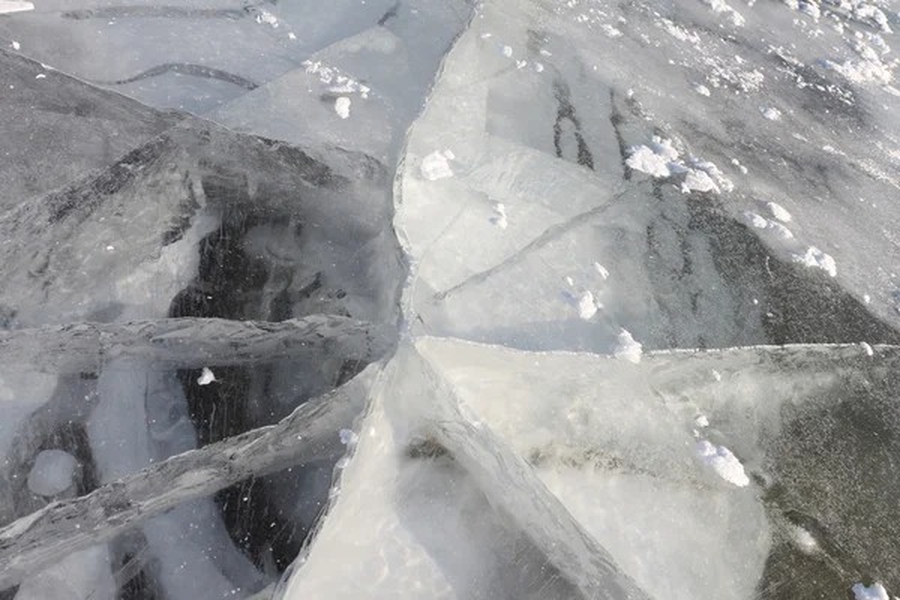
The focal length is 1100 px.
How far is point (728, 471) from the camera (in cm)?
143.0
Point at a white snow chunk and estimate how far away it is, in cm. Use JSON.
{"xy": [722, 462], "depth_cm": 143.4}
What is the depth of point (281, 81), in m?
1.85
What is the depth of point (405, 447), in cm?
133.9
